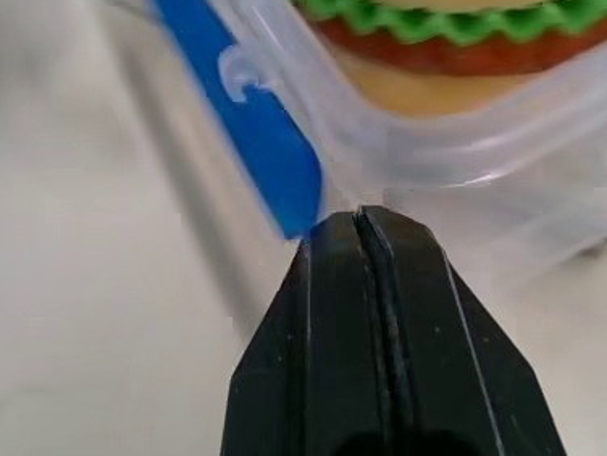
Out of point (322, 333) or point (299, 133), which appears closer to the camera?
point (322, 333)

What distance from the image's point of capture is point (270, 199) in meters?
0.118

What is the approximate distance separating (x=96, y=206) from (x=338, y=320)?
149 millimetres

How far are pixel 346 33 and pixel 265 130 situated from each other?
0.082 ft

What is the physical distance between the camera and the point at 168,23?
0.144 meters

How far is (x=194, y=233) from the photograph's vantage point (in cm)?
18.4

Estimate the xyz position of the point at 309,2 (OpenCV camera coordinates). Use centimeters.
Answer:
(0.1, -4.4, 12.2)

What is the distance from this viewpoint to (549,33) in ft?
0.377

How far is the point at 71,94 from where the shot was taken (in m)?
0.231

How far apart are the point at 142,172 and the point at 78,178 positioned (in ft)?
0.074

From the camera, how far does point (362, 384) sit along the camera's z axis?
62 mm

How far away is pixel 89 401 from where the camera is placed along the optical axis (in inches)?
6.42

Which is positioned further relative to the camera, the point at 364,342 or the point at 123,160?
the point at 123,160

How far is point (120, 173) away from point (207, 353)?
0.073m

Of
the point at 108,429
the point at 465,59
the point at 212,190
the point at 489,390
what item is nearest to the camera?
the point at 489,390

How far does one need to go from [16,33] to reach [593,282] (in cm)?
23.7

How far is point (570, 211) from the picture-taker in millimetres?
147

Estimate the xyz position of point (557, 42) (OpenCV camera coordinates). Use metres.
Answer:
(0.048, -0.035, 0.117)

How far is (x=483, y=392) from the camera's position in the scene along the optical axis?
6.1cm

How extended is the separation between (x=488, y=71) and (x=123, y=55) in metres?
0.160

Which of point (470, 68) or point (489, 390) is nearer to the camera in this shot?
point (489, 390)

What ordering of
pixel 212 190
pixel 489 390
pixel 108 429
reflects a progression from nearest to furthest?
pixel 489 390 → pixel 108 429 → pixel 212 190

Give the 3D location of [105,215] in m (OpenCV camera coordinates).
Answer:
(-0.060, -0.004, 0.196)
